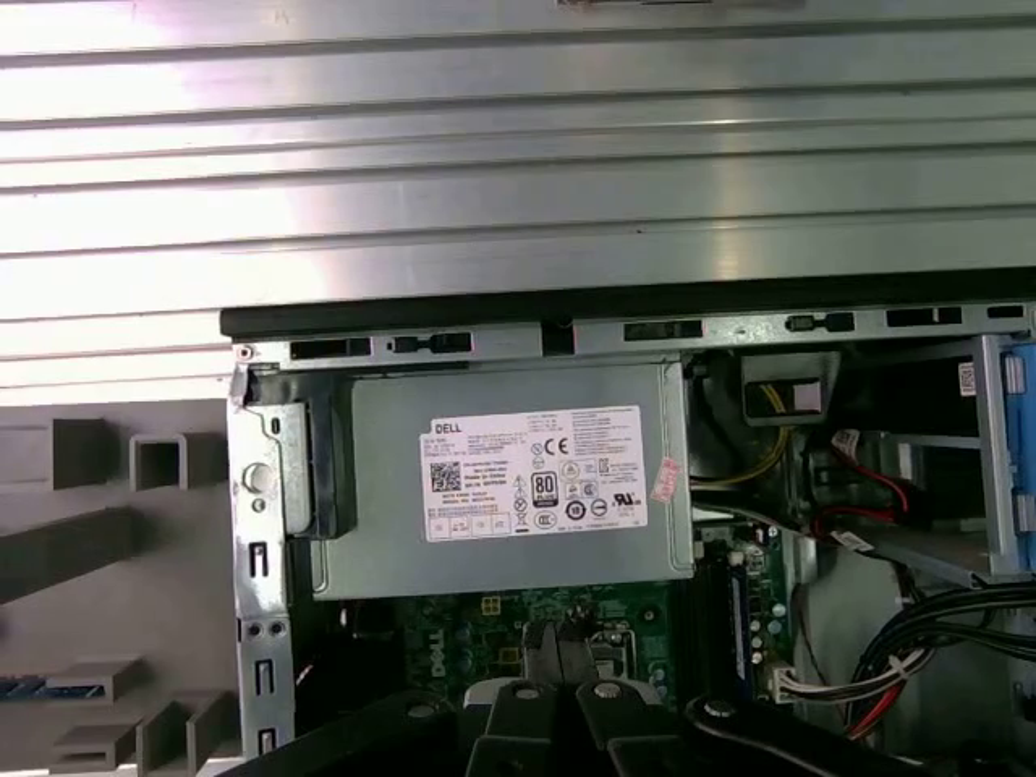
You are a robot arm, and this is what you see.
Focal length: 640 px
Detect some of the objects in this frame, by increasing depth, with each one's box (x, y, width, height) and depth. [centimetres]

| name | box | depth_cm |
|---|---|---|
| black cable bundle | [848, 583, 188, 142] | 31.0 |
| yellow cable | [707, 384, 85, 102] | 31.3 |
| red cable | [848, 683, 55, 57] | 31.5 |
| green motherboard | [728, 526, 65, 173] | 35.8 |
| green motherboard | [397, 583, 278, 121] | 36.1 |

